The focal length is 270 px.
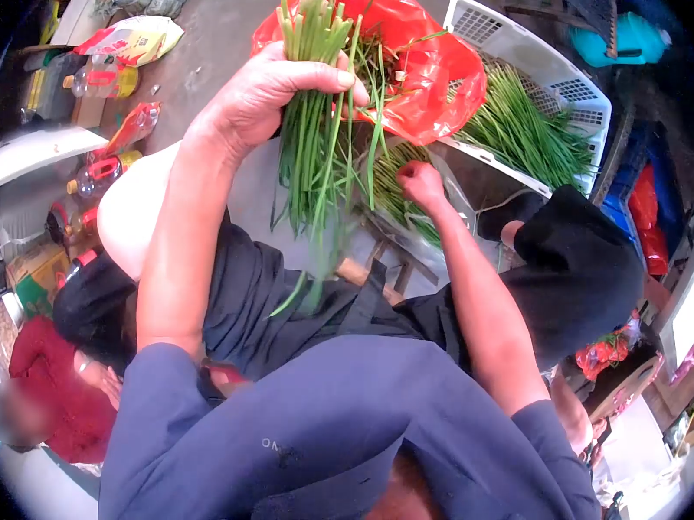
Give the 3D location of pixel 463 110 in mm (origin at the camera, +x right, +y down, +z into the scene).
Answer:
(181, -236, 340)

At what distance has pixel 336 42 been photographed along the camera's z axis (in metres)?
0.15

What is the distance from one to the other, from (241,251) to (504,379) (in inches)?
13.31

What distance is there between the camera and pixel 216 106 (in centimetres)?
15.6

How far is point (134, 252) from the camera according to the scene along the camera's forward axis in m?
0.24

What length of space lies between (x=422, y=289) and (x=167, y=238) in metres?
0.59

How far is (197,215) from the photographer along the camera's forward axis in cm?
19.7

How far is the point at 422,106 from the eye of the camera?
0.33m

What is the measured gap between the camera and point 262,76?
0.15 metres

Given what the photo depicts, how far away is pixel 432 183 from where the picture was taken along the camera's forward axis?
1.358 feet

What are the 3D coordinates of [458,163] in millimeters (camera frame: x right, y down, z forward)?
(261, -227, 557)

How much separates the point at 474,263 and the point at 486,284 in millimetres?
34

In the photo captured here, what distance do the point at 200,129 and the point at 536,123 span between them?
66.2 cm

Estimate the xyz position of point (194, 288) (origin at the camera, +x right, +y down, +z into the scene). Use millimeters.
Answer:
(-146, 26, 224)

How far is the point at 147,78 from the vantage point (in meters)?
0.47

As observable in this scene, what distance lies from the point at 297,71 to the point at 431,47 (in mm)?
273

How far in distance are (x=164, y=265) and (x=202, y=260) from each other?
0.131ft

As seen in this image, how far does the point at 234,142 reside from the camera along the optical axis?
0.19 meters
